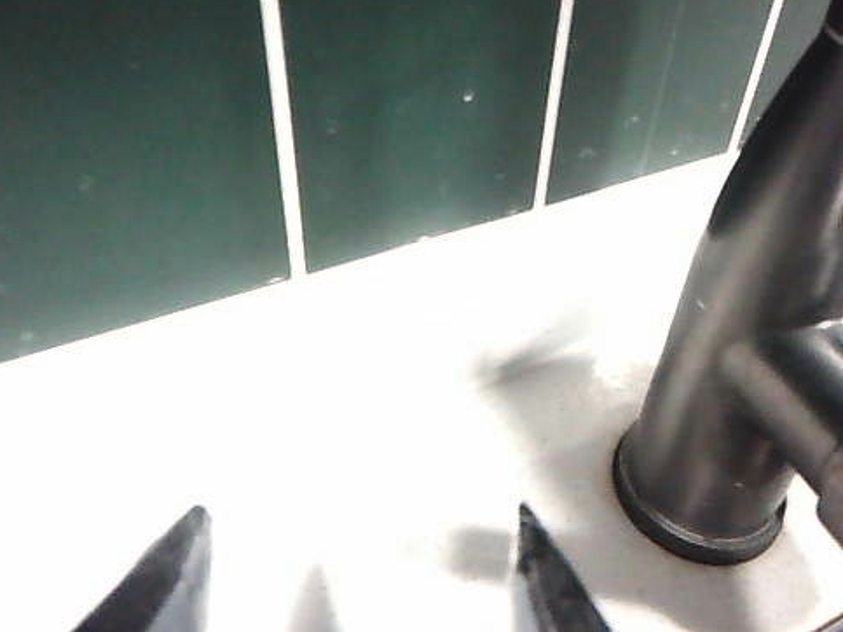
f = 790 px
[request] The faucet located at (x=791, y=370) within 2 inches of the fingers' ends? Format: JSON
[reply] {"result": false}
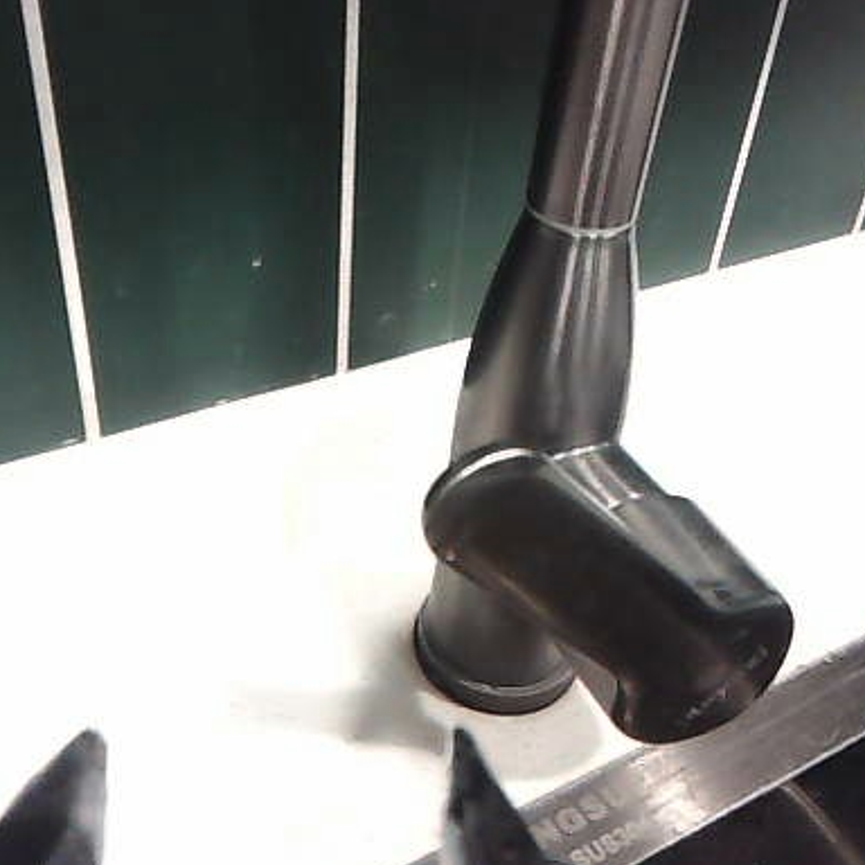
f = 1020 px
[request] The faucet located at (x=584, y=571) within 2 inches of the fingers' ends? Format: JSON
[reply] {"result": false}
